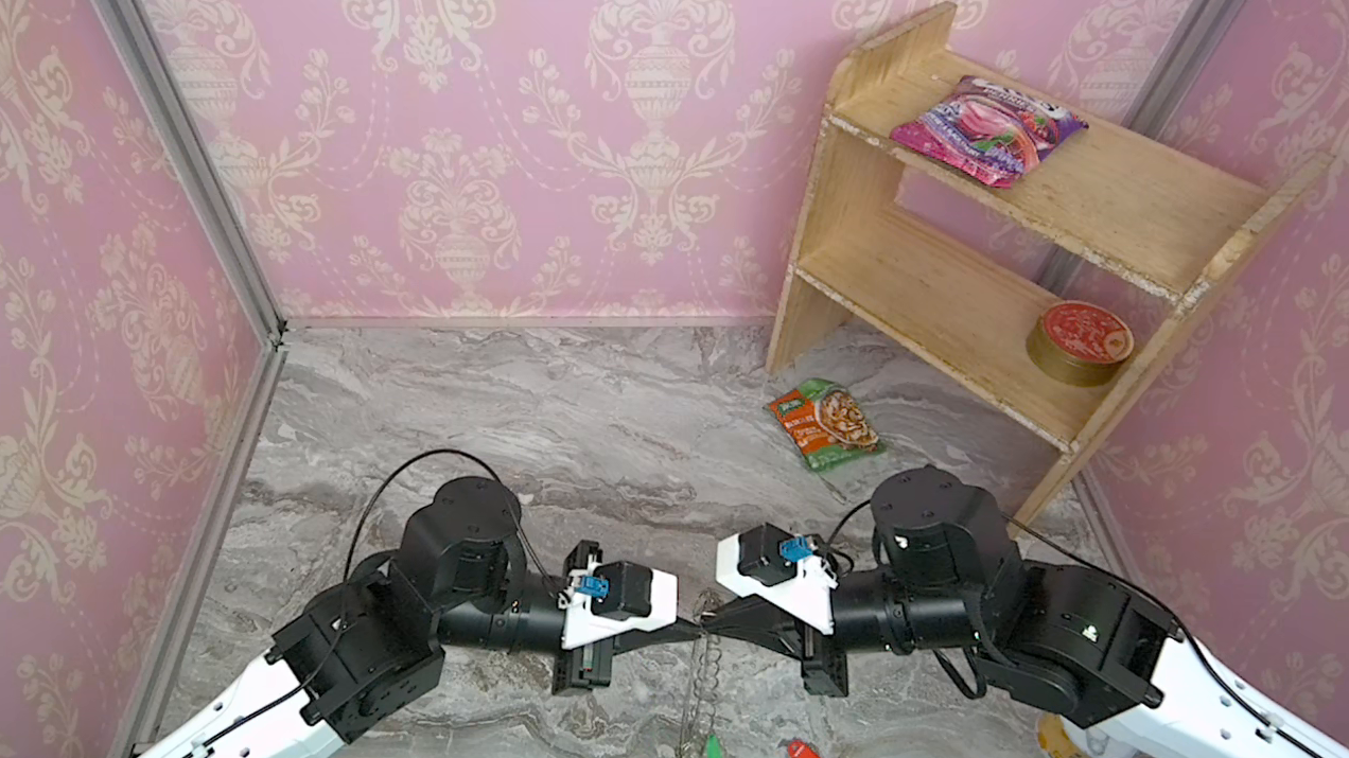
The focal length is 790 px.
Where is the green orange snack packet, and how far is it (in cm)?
(822, 421), 109.5 cm
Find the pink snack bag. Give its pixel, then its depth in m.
(988, 133), 0.763 m
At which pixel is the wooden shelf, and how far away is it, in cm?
(968, 225), 108.0 cm
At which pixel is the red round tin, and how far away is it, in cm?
(1076, 345), 86.3 cm
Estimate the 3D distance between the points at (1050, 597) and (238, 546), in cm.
89.8
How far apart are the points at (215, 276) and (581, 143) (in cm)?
56.2
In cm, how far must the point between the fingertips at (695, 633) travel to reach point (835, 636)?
10.3
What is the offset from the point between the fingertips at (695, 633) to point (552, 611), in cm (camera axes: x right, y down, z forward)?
-10.3, -3.0, -5.0
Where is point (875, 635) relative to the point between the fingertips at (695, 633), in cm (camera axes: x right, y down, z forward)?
11.5, -1.6, -5.9
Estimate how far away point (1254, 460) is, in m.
0.840
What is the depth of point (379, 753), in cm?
82.9
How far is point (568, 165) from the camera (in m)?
1.060
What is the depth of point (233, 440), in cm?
115.6
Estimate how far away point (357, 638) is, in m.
0.484
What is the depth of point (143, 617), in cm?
94.3
